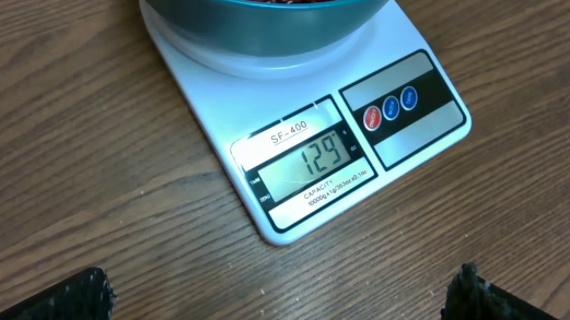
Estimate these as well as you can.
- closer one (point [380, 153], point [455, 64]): point [380, 153]
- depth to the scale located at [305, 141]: 20.2 cm
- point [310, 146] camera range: 20.2 cm
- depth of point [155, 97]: 22.0 cm
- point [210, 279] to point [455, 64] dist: 22.0 cm
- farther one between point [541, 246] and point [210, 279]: point [541, 246]
